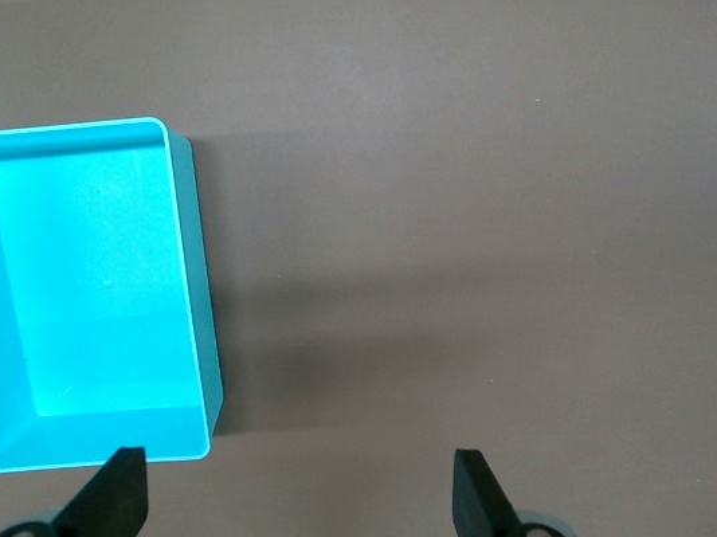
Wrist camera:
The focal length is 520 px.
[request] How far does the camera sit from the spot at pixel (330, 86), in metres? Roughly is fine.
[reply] approx. 0.53 metres
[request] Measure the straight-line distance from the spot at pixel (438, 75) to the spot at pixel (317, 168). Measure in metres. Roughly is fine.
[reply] approx. 0.15 metres
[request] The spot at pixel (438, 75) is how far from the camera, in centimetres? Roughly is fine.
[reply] approx. 53 centimetres
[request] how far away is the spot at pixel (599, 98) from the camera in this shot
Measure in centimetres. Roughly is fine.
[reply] approx. 54 centimetres
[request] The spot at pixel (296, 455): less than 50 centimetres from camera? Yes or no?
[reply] no
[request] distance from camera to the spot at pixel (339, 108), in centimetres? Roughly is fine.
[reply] approx. 53 centimetres
